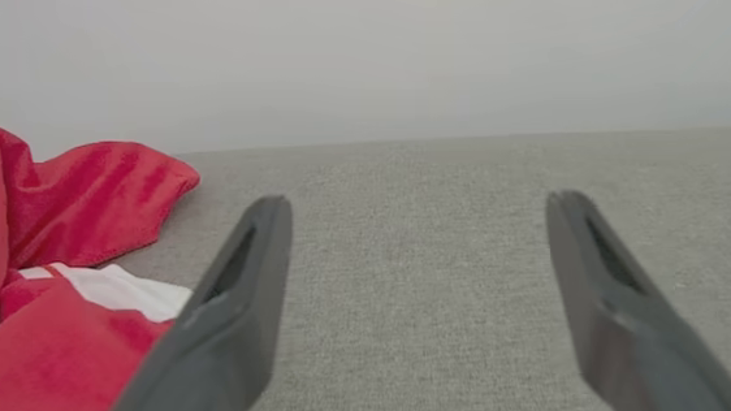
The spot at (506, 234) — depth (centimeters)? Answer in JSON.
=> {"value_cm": 34.8}
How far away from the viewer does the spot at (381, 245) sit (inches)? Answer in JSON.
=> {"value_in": 14.0}
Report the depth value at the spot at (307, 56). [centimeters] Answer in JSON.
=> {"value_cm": 56.3}
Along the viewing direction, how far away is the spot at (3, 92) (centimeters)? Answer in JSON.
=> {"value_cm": 59.7}
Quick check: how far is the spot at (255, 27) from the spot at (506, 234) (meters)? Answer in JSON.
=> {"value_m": 0.313}
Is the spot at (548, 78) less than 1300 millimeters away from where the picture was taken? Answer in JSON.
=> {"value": true}
